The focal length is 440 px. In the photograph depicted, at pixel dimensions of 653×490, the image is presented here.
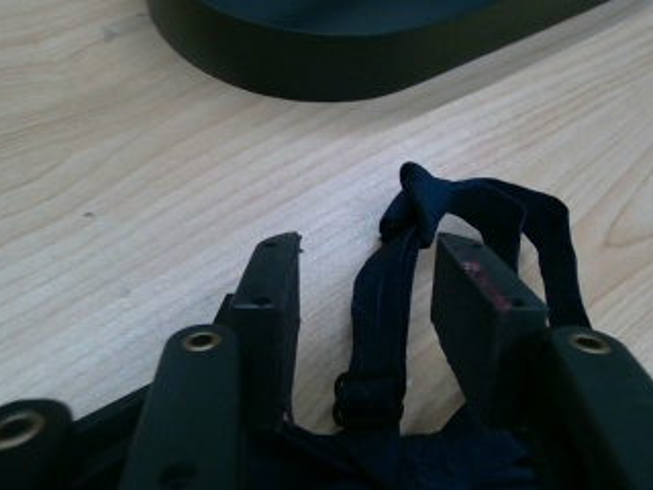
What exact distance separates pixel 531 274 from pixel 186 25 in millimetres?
148

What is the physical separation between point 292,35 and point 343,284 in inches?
3.30

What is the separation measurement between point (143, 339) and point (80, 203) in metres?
0.053

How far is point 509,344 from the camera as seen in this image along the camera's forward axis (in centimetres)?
7.2

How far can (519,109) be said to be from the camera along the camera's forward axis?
0.182 m

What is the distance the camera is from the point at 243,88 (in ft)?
0.564

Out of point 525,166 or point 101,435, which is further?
point 525,166

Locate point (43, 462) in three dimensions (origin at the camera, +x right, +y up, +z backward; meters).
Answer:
(-0.032, -0.025, -0.050)

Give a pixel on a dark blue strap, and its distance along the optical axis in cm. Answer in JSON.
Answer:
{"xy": [382, 315], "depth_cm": 10.6}

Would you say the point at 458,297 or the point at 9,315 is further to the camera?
the point at 9,315

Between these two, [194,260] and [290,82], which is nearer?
[194,260]

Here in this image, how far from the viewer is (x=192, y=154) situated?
0.510ft

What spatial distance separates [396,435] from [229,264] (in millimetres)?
71

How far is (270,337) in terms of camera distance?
0.074 meters

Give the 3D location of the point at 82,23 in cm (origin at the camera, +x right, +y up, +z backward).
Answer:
(-10.1, 9.2, -18.2)

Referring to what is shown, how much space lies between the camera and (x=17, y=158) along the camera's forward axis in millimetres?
148

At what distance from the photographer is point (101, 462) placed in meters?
0.062

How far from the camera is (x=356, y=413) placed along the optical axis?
95 mm
